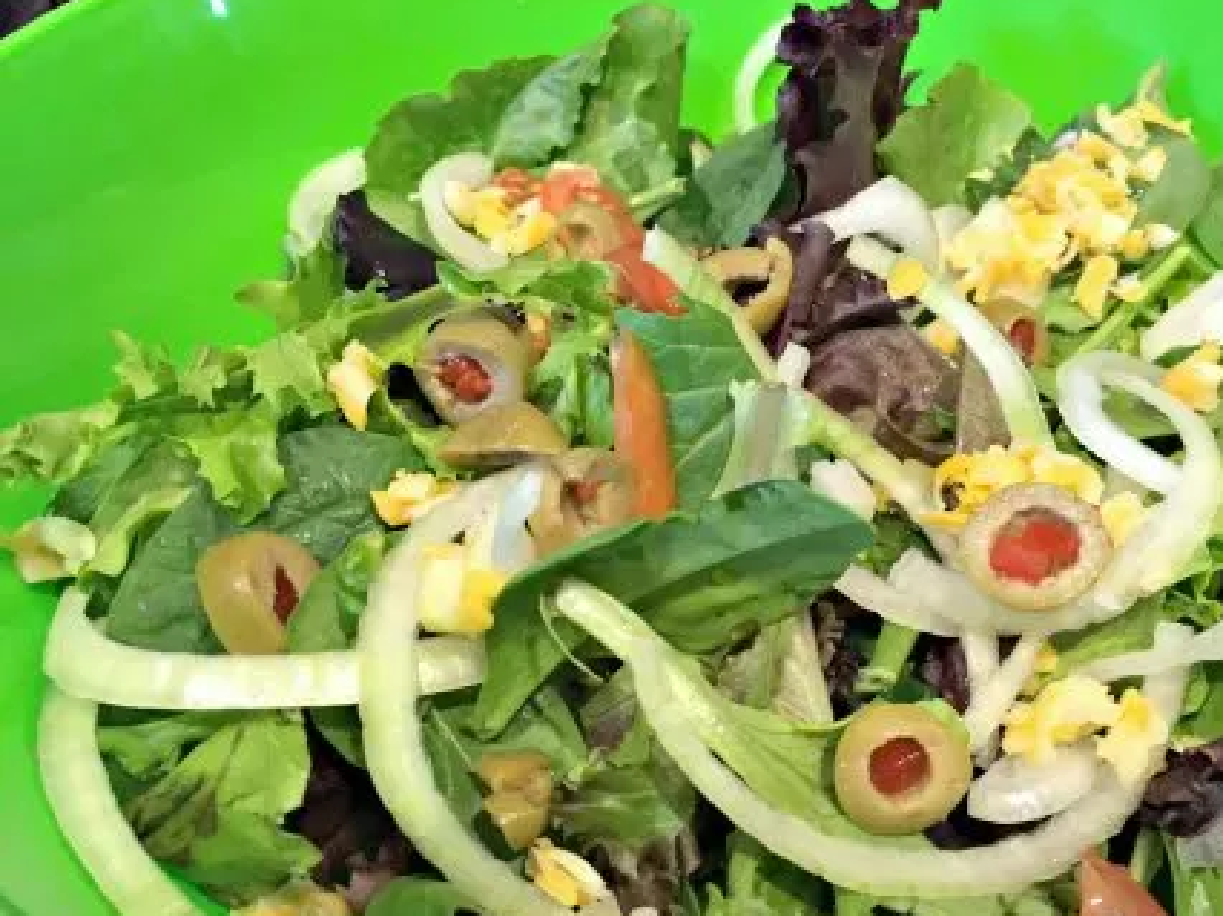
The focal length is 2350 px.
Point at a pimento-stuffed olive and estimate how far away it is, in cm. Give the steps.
Location: (1034, 547)
Edge pixels: (960, 549), (1109, 544)
Apparent size = √((1109 - 960)² + (549 - 544)²) = 149 px
Physical size ≈ 1.7 cm
Distance from the camera = focal length × physical size / apparent size = 2350 × 1.7 / 149 = 26.8 cm
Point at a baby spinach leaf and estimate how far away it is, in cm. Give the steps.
Location: (678, 581)
Edge pixels: (489, 650), (856, 518)
Apparent size = √((856 - 489)² + (650 - 518)²) = 390 px
Physical size ≈ 4.4 cm
Distance from the camera = focal length × physical size / apparent size = 2350 × 4.4 / 390 = 26.5 cm
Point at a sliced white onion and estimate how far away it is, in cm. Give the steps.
Location: (842, 839)
Edge pixels: (555, 604), (1072, 862)
Apparent size = √((1072 - 555)² + (862 - 604)²) = 578 px
Physical size ≈ 6.4 cm
Distance from the camera = focal length × physical size / apparent size = 2350 × 6.4 / 578 = 26.0 cm
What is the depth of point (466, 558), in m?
0.27
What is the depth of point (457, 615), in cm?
26.5
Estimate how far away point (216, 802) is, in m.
0.27
